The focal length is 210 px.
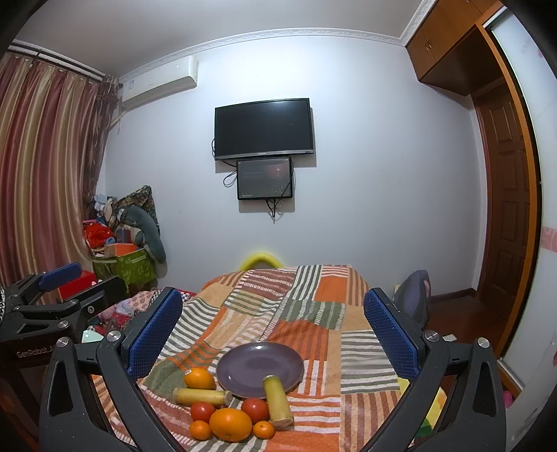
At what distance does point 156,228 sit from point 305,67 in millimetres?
1840

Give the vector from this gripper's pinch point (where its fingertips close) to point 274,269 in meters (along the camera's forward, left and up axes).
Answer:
(0.806, -0.008, -0.133)

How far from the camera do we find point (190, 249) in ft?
5.605

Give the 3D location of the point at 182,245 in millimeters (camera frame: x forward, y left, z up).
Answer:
(1712, 759, -127)

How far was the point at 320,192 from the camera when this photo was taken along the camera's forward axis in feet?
4.980

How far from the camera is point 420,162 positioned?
1.373 meters

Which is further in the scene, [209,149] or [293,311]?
[209,149]

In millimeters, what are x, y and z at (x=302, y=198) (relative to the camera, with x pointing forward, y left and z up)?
(1539, -217, 236)

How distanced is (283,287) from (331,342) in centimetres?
34.7

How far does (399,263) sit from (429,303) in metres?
0.427

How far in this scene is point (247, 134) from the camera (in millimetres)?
1452

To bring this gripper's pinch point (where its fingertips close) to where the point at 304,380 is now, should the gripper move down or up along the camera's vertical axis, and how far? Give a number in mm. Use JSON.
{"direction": "down", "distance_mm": 281}

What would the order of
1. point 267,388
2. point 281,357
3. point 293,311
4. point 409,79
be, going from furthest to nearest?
point 409,79 > point 293,311 > point 281,357 > point 267,388

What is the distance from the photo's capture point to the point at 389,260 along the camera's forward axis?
4.982ft

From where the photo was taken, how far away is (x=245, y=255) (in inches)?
65.09

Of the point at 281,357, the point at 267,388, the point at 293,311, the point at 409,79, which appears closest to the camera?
the point at 267,388

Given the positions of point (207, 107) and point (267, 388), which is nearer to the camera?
point (267, 388)

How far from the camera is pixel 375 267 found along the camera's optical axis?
154.0cm

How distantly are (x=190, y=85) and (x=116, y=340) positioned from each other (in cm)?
205.6

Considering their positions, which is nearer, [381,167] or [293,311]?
[293,311]

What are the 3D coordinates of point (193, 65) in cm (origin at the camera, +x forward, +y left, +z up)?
(138.8, 69.6, 145.8)

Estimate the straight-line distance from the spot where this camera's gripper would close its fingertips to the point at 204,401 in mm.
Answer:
346

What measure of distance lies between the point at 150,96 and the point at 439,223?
9.368ft

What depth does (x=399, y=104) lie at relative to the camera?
132.2cm

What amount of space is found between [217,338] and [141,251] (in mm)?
1388

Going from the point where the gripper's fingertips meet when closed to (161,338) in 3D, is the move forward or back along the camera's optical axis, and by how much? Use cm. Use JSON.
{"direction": "back", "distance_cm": 4.4}

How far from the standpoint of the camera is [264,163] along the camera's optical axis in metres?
1.460
